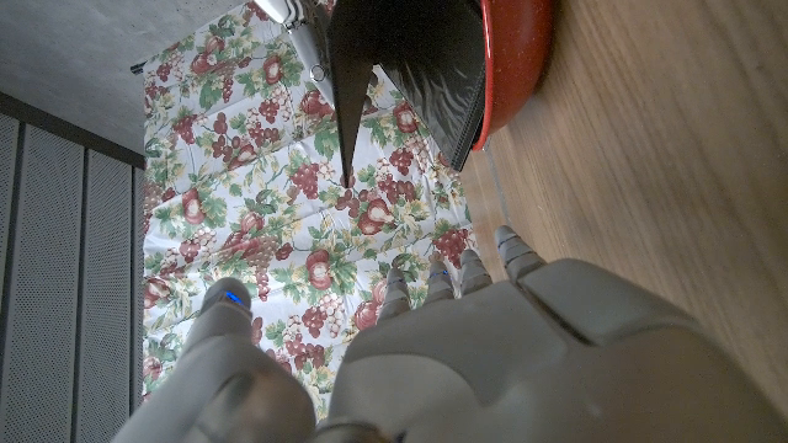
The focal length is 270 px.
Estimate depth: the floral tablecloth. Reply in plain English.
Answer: Its depth is about 75.1 centimeters.
